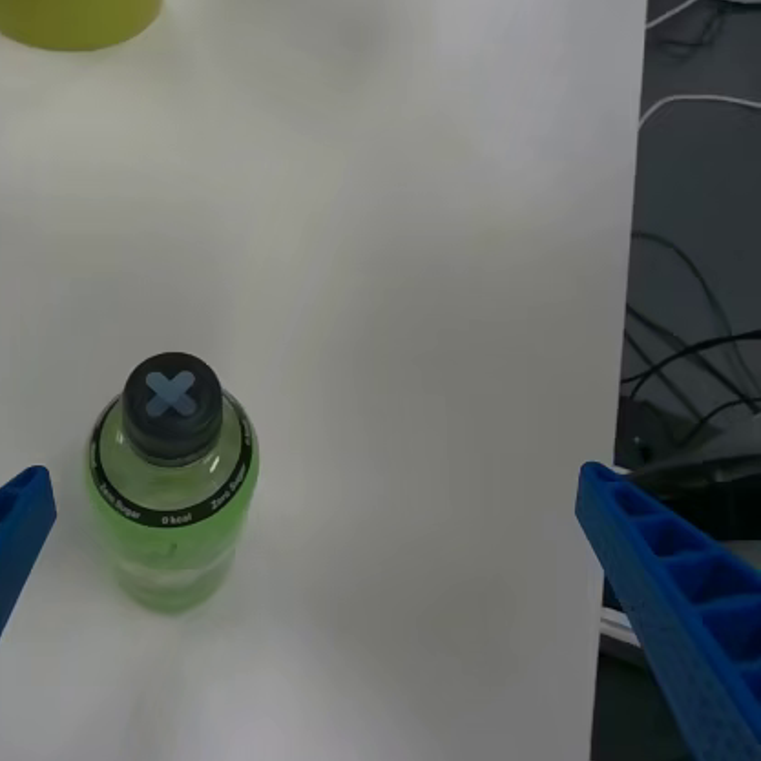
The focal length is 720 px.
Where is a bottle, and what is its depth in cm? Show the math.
Location: (172, 479)
Endpoints: (88, 457), (248, 504)
Span in the image = √((248 - 88)² + (504 - 457)²) = 167 px
True span ≈ 5.8 cm
Depth = focal length × true span / span in the image = 720 × 5.8 / 167 = 25.0 cm
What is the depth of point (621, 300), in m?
0.529
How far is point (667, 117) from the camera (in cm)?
188.2
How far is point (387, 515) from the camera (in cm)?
41.3
